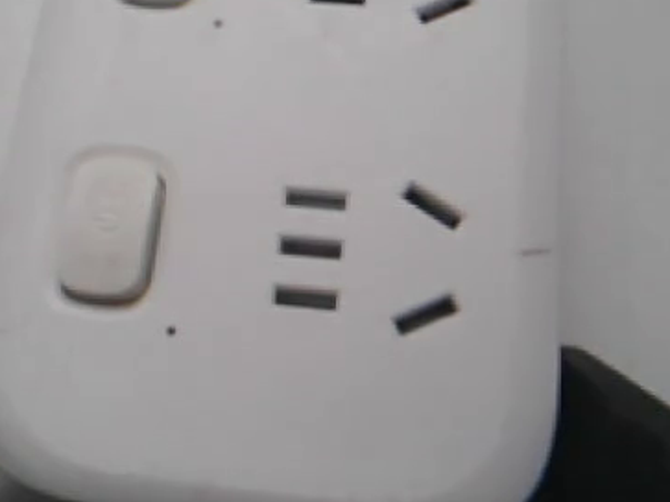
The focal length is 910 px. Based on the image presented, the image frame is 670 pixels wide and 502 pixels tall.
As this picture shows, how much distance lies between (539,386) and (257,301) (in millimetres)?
30

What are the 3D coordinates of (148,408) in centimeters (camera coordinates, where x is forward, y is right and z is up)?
(9.2, -1.9, -1.6)

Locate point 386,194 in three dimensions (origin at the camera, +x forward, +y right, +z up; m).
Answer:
(0.099, 0.006, 0.006)

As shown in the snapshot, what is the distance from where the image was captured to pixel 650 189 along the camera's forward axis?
146 millimetres

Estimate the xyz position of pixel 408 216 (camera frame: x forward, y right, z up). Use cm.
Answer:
(9.8, 0.8, 0.4)

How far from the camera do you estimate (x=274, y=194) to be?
0.322 feet

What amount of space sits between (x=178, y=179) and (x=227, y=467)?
31 millimetres

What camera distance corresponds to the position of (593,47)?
15.3 cm

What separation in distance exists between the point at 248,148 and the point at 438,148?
2.1cm

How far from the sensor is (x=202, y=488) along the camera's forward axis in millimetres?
90

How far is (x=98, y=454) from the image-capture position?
3.55 inches

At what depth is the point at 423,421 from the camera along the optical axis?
0.304ft

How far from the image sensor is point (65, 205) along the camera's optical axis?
97mm

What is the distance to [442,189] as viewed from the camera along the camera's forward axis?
0.10m

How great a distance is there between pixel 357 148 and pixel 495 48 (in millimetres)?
21

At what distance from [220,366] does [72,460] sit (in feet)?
0.06

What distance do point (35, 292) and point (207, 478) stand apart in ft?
0.09

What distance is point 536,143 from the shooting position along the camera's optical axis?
10.2cm
